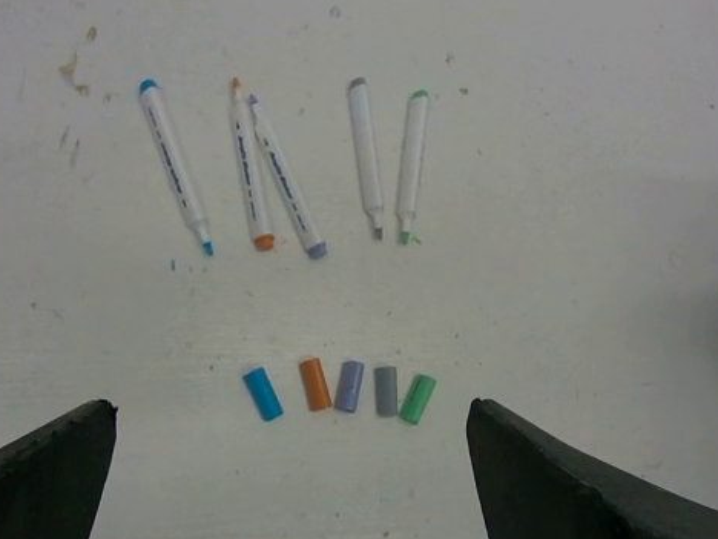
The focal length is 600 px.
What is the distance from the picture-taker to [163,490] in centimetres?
31.5

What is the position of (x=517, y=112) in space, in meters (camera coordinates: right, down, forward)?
(0.119, -0.117, 0.465)

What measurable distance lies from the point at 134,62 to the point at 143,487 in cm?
25.3

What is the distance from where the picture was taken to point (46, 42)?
354mm

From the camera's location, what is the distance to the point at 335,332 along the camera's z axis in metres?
0.371

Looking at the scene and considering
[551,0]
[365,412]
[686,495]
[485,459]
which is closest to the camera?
[485,459]

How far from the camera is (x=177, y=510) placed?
315 mm

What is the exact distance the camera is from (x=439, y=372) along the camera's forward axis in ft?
1.278

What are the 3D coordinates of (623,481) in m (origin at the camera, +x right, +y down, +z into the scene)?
(0.042, 0.033, 0.094)

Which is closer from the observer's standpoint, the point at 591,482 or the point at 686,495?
the point at 591,482

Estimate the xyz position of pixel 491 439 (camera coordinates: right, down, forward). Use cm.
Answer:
(2.9, 3.7, 12.8)

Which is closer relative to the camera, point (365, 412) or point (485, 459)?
point (485, 459)

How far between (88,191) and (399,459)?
24.5 centimetres

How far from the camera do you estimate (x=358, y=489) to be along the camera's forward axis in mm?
352

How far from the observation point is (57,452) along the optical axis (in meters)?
0.109

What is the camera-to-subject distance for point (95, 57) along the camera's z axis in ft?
1.187

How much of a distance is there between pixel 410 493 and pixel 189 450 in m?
0.137

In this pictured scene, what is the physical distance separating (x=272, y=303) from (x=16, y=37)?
216 mm

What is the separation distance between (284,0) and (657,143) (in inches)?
12.61

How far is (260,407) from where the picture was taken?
339 millimetres

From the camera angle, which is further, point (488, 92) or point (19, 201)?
point (488, 92)

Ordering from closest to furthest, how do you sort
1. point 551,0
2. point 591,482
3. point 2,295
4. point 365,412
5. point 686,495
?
point 591,482
point 2,295
point 365,412
point 686,495
point 551,0

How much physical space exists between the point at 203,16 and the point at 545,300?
0.301 m
